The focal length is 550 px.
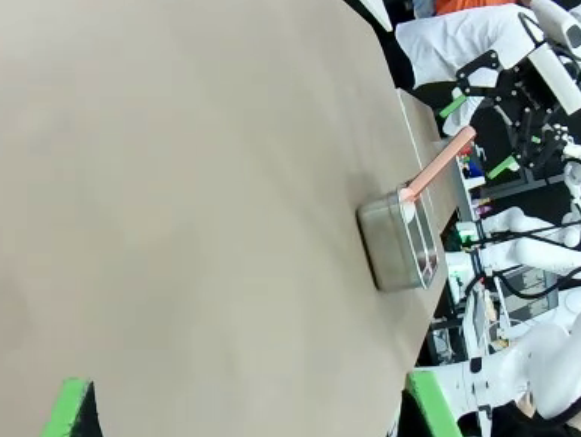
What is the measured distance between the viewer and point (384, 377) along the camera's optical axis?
1.892ft

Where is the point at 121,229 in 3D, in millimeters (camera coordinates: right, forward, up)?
(-81, 255, -5)

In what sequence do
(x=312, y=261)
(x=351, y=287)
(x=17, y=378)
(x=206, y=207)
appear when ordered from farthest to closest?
1. (x=351, y=287)
2. (x=312, y=261)
3. (x=206, y=207)
4. (x=17, y=378)

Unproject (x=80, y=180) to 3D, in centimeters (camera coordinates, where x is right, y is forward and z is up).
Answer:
(-9.6, 23.7, 1.8)

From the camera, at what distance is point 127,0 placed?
0.310 m

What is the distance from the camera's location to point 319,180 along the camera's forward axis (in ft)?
1.790

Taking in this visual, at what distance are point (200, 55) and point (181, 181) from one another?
11.9cm

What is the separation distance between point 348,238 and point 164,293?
1.087 ft

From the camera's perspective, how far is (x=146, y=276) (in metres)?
0.264

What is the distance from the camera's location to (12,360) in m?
0.176

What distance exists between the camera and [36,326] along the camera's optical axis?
192mm

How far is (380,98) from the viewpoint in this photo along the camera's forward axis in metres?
1.002

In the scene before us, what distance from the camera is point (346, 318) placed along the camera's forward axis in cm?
51.2

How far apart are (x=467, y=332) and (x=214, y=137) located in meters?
2.079

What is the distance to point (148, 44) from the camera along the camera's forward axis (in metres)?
0.320

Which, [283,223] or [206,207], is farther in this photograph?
[283,223]

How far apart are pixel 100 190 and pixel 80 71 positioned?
0.064 m

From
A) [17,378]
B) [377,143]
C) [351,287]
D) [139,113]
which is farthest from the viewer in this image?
[377,143]

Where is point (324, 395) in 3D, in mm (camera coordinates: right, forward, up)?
(28, 420, -140)

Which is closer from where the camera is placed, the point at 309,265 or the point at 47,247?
the point at 47,247

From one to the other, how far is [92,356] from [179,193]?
0.122m

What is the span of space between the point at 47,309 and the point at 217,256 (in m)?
0.140
